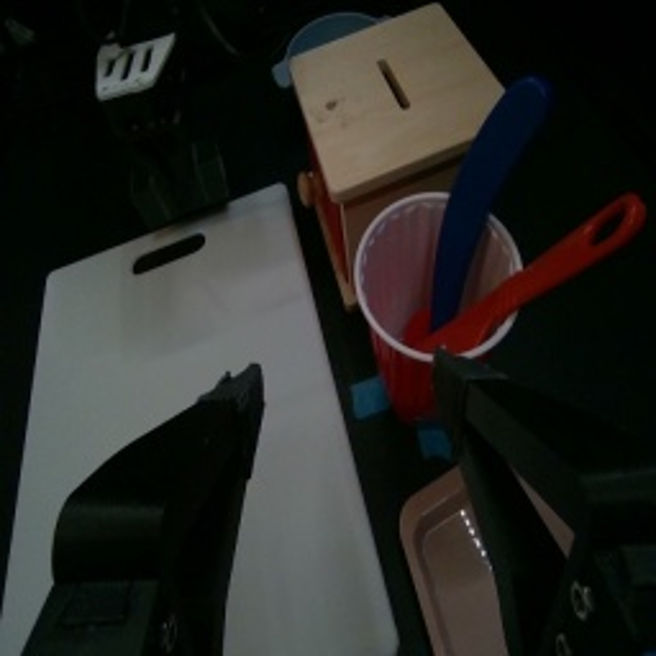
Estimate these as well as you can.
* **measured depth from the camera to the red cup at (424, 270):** 29.9 cm
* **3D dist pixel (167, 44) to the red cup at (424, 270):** 23.9 cm
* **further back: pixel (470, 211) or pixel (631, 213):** pixel (470, 211)
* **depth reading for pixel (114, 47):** 31.9 cm
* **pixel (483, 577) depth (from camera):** 25.8 cm
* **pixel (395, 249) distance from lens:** 28.3 cm
